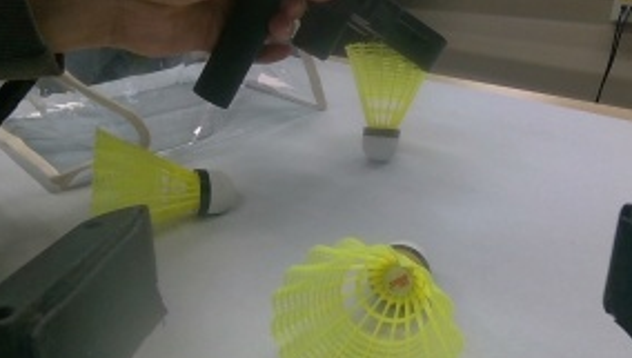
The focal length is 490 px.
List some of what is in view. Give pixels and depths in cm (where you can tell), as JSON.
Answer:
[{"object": "bag", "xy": [143, 112]}, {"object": "yellow shuttlecock", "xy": [383, 94], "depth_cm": 34.1}]

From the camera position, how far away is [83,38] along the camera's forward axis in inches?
9.48

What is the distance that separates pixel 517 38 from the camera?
1.652 meters

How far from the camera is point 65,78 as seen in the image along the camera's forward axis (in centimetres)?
28.5

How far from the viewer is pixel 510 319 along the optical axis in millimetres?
200

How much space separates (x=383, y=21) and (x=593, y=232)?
0.541 feet

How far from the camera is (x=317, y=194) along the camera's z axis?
0.312 m

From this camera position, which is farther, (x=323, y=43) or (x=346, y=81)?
(x=346, y=81)

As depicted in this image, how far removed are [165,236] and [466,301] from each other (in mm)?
166

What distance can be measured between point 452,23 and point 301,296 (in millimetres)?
1839

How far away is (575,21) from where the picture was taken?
1495mm

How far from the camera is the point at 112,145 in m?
0.254

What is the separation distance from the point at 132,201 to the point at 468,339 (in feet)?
0.577

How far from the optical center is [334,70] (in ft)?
1.957

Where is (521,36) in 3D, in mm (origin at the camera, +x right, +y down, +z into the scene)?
(708, -489, 1636)

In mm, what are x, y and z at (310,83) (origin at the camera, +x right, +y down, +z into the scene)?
(-4, -89, 456)

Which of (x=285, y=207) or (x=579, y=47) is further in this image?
(x=579, y=47)

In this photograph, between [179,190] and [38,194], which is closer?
[179,190]
